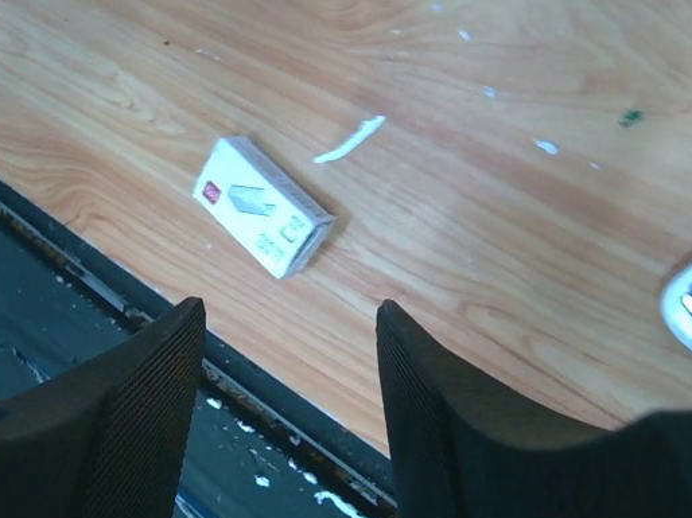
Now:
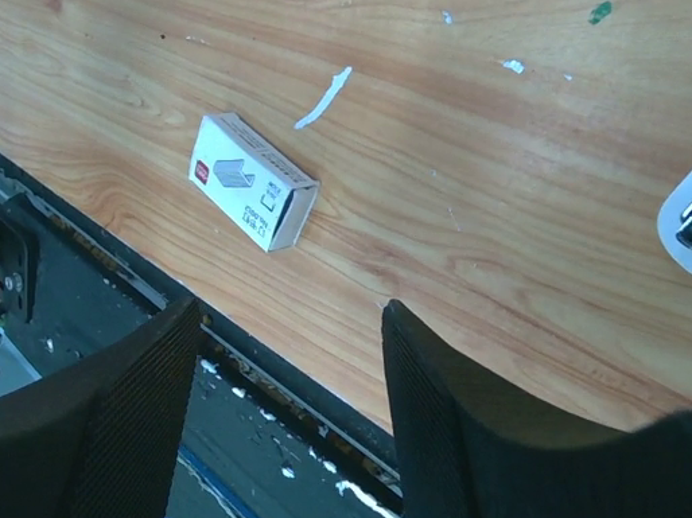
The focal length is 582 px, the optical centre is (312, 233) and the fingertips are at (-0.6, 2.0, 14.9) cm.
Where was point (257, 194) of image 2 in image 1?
[277, 224]
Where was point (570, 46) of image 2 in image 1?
[600, 140]
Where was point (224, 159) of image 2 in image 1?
[241, 185]
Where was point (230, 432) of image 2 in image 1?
[199, 440]
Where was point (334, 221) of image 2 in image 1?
[346, 255]
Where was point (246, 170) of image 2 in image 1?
[266, 199]
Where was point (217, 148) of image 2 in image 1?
[234, 172]
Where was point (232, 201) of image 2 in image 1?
[245, 226]
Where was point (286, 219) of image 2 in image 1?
[304, 251]
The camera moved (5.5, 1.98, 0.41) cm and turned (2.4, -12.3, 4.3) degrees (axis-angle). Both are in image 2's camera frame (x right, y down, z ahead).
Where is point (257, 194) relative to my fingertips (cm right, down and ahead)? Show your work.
Match in image 1: (277, 224)
Lens distortion: small
Corrected for the turn = (277, 224) rotated by (-2.4, 12.3, -4.3) degrees = (403, 246)
Shift in x = 403 - 257 = 146 px
Pixels from centre = 403 - 312 = 91 px
Depth = (focal length * move right - pixels from centre * move ahead) / shift = (582 * 5.5 - 91 * 0.41) / 146 = (3201 - 37.31) / 146 = 3163.69 / 146 = 21.7 cm
Right of the camera = (x - centre x) * depth / focal length = (257 - 312) * 21.7 / 582 = -2.1 cm
Down from the camera = (y - centre y) * depth / focal length = (194 - 233) * 21.7 / 582 = -1.5 cm
Offset = (right, down, depth) - fingertips = (-2.1, -1.5, 21.7) - (-0.6, 2.0, 14.9) = (-1.5, -3.5, 6.8) cm
Between the fingers? no
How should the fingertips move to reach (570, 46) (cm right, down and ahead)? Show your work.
Match in image 1: (600, 140)
Lens distortion: small
Corrected for the turn = (600, 140) rotated by (-2.4, 12.3, -4.3) degrees = (765, 124)
Shift in x = 765 - 570 = 195 px
Pixels from centre = 765 - 312 = 453 px
Depth = (focal length * move right - pixels from centre * move ahead) / shift = (582 * 5.5 - 453 * 0.41) / 195 = (3201 - 185.73) / 195 = 3015.27 / 195 = 15.5 cm
Right of the camera = (x - centre x) * depth / focal length = (570 - 312) * 15.5 / 582 = 6.9 cm
Down from the camera = (y - centre y) * depth / focal length = (46 - 233) * 15.5 / 582 = -5.0 cm
Offset = (right, down, depth) - fingertips = (6.9, -5.0, 15.5) - (-0.6, 2.0, 14.9) = (7.5, -7.0, 0.6) cm
Between the fingers? no
